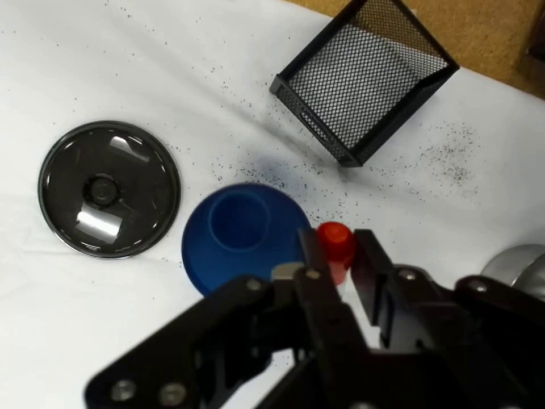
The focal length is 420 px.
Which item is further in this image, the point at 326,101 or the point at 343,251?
the point at 326,101

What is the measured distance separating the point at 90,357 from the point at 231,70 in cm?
28.7

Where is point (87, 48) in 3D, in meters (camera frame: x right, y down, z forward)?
(-0.159, -0.134, 0.354)

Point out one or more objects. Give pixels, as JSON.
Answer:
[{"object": "bowl", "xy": [206, 250]}, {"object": "dark glass lid", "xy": [110, 226]}]

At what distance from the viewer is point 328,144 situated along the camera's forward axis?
1.197 ft

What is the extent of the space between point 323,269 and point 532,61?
1.287 ft

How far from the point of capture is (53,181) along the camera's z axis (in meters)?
0.354

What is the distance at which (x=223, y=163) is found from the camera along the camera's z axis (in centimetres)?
37.3

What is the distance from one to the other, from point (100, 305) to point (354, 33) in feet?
1.101

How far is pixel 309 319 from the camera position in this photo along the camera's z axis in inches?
3.91

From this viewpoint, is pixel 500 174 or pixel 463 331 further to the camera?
pixel 500 174

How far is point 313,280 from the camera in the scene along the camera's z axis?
0.124 meters

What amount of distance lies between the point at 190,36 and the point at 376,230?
0.241 meters

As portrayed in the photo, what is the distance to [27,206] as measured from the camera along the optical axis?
1.181 feet

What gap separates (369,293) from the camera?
145mm

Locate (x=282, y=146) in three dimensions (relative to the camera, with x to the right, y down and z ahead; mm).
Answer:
(9, -53, 376)

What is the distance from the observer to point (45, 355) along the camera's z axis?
36.9 centimetres

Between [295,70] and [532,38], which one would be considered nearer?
[295,70]
